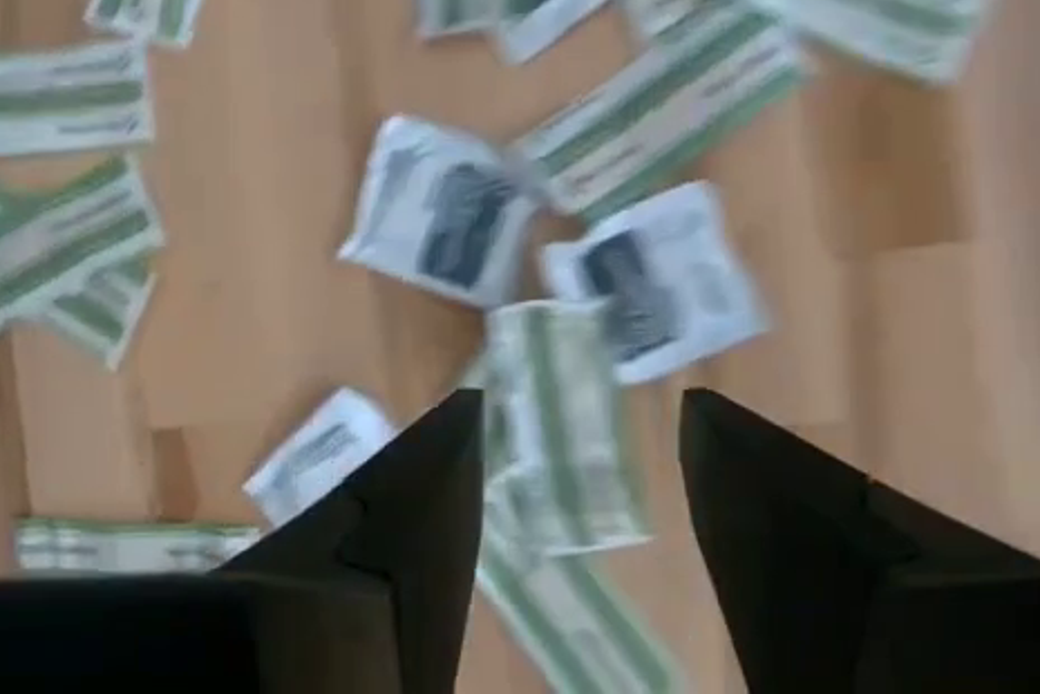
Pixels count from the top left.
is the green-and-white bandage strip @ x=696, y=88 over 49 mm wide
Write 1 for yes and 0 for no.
0
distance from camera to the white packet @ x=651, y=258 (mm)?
approximately 220 mm
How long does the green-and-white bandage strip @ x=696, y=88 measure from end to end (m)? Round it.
approximately 0.09 m
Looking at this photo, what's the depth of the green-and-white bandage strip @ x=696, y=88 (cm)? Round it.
approximately 22 cm
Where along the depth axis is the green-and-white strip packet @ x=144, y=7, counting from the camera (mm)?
approximately 232 mm
